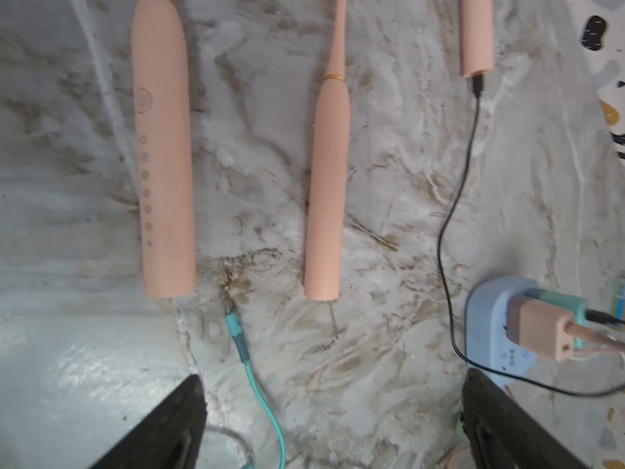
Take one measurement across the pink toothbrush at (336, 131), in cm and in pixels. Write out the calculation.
Physical size ≈ 2.4 cm
Opposite edges: (314, 130), (349, 133)
Apparent size = √((349 - 314)² + (133 - 130)²) = 35 px
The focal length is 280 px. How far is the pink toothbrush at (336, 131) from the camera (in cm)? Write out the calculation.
Distance from the camera = focal length · physical size / apparent size = 280 · 2.4 / 35 = 19.2 cm
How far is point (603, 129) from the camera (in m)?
0.430
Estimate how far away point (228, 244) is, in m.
0.174
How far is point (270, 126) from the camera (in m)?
0.181
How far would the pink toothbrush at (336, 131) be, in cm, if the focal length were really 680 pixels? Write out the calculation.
Distance from the camera = focal length · physical size / apparent size = 680 · 2.4 / 35 = 46.6 cm
